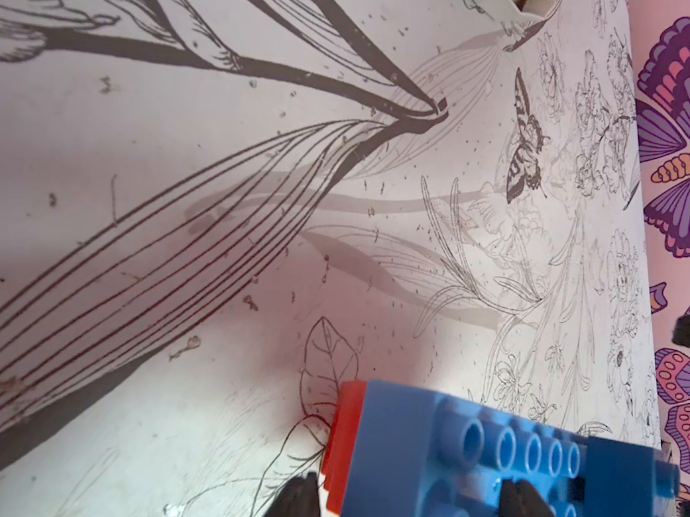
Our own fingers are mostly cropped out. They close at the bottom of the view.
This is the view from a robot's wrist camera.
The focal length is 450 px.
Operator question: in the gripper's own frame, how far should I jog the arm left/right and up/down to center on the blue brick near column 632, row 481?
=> 2.6 inches right and 1.2 inches down
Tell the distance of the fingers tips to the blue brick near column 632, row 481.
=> 3.1 inches
